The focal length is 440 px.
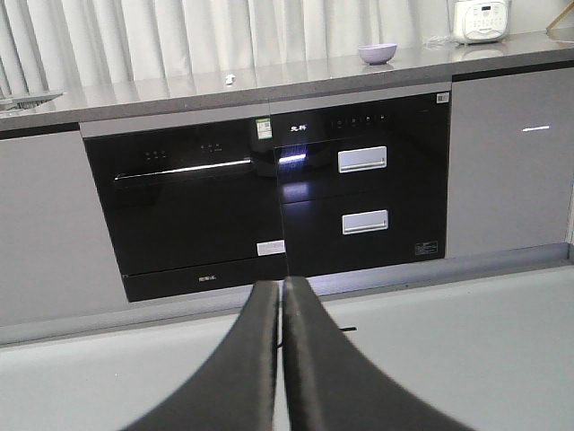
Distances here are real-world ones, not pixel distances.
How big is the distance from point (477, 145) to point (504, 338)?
621 millimetres

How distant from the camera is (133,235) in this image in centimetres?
150.3

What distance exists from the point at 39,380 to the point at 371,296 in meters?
1.16

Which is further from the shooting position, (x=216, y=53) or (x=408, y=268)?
(x=216, y=53)

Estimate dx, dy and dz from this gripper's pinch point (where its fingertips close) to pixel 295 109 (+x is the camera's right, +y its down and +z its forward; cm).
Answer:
(6.0, -30.2, 128.2)

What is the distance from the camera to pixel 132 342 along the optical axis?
61.60 inches

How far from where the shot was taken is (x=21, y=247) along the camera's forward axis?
4.843ft

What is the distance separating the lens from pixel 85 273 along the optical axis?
1539mm

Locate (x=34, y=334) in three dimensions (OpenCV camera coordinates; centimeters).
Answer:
(-87.3, 49.9, 162.2)

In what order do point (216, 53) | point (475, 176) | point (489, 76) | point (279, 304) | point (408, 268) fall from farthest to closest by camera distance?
point (216, 53) → point (408, 268) → point (475, 176) → point (489, 76) → point (279, 304)

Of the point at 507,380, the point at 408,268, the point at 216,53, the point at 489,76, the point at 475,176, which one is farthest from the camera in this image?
the point at 216,53

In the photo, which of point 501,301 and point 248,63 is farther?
point 248,63

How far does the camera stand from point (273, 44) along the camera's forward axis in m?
1.93

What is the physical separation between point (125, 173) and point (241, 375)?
1.44 metres

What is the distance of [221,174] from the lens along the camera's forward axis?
144.5 cm

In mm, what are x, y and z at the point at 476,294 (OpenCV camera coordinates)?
(719, 355, 1611)

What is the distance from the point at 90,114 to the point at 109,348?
79.6 cm

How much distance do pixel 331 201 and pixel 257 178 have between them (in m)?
0.27

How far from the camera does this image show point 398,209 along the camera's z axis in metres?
1.57

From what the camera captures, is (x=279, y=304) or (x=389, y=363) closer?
(x=279, y=304)

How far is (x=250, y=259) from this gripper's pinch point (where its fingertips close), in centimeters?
148.6

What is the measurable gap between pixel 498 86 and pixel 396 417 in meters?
1.57

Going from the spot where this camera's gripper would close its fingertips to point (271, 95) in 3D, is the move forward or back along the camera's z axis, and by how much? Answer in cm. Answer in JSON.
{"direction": "forward", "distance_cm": 124.6}

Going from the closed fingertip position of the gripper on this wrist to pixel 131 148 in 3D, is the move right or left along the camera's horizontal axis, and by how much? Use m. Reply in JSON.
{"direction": "left", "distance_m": 0.455}

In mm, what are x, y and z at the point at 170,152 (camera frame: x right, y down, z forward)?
(-336, -140, 1416)

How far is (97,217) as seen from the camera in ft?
4.81

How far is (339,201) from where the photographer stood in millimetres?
1539
